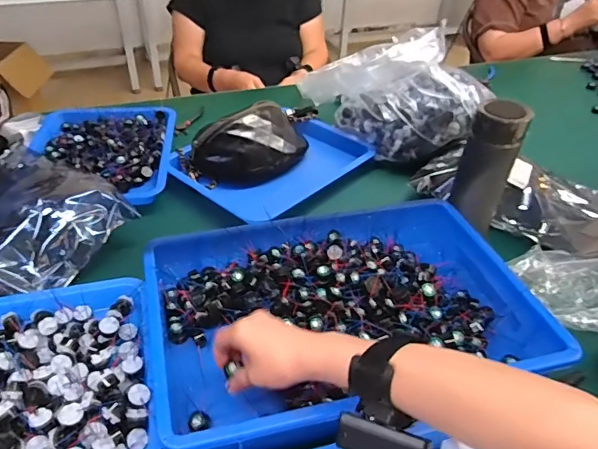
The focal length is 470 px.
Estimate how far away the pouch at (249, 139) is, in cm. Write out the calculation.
Edge pixels: (195, 170), (294, 121)
Real size: about 19.4 cm
Size in pixels = sqrt((294 - 195)^2 + (170 - 121)^2) = 110 px
Distance = focal length * real size / size in pixels = 470 * 19.4 / 110 = 82.9 cm
